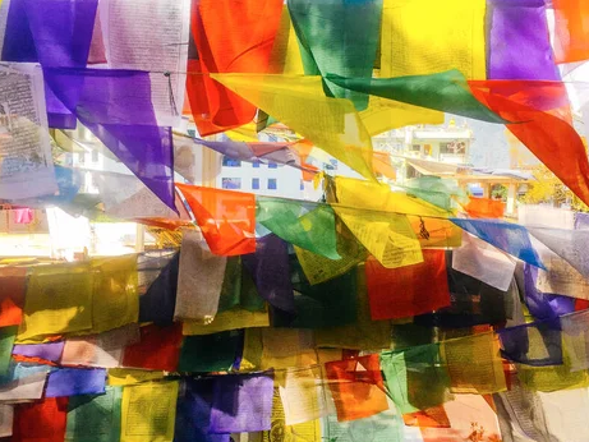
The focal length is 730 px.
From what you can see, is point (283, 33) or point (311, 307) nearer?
point (283, 33)

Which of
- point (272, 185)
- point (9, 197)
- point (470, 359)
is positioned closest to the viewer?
point (9, 197)

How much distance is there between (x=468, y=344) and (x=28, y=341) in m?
1.84

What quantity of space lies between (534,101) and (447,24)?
1.25 ft

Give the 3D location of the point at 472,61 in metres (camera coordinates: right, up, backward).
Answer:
(0.58, 0.52, -2.41)

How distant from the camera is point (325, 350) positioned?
318 cm

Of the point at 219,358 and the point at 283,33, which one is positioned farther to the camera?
the point at 219,358

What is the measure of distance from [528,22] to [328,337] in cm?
150

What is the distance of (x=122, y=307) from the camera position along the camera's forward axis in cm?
303

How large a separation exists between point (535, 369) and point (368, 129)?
140cm

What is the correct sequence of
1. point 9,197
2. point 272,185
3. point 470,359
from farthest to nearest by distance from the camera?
point 272,185, point 470,359, point 9,197

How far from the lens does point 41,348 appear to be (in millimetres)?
3160

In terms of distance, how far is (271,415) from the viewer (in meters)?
3.13

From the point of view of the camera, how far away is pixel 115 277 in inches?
120

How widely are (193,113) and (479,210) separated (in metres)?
1.57

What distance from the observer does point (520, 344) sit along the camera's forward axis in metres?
3.00

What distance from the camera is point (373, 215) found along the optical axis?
2698mm

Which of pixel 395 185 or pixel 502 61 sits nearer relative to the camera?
pixel 502 61

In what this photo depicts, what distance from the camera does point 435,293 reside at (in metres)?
3.06

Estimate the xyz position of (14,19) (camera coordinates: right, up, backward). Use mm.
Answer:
(-931, 669, -2451)

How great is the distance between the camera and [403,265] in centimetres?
268

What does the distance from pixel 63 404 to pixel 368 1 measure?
2.10 meters

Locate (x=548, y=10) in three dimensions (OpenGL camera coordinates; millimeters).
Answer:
(865, 714, -2497)
